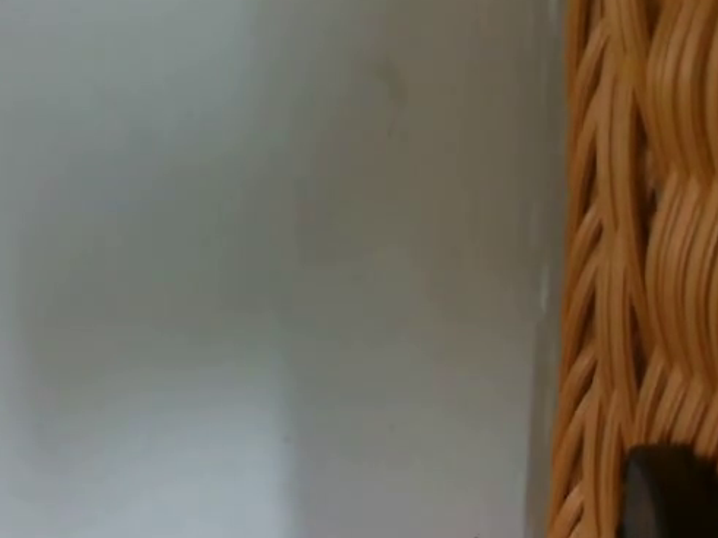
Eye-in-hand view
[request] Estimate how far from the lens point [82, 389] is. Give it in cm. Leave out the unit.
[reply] 12.8
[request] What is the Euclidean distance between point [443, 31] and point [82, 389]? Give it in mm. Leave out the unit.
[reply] 77
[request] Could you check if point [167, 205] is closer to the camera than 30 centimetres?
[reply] Yes
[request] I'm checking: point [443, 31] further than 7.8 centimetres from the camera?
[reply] Yes
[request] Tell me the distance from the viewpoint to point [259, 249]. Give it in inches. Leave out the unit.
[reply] 5.3
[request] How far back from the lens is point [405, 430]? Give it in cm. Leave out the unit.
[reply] 15.5
